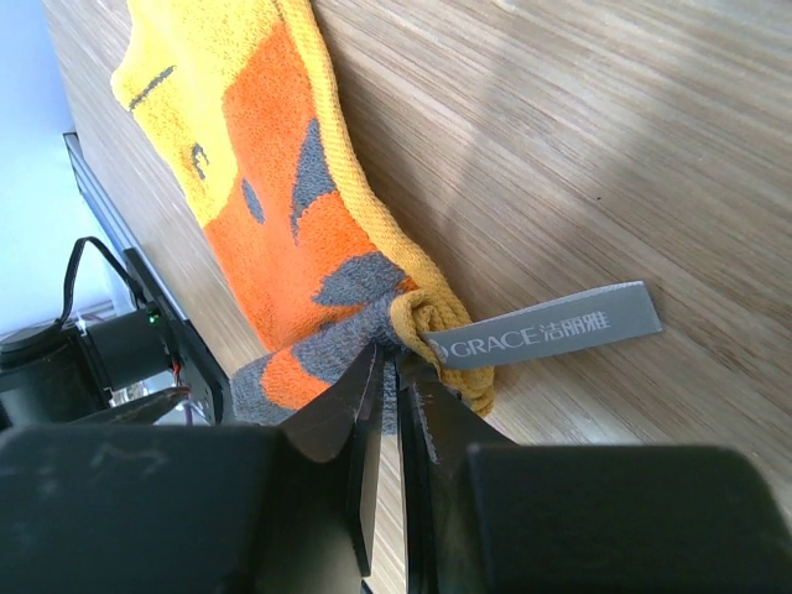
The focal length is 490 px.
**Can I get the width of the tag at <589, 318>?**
1.2 cm

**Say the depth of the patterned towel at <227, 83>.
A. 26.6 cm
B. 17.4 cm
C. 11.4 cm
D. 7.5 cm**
B.

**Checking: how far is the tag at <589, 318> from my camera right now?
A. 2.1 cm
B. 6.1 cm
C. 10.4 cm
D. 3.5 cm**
C.

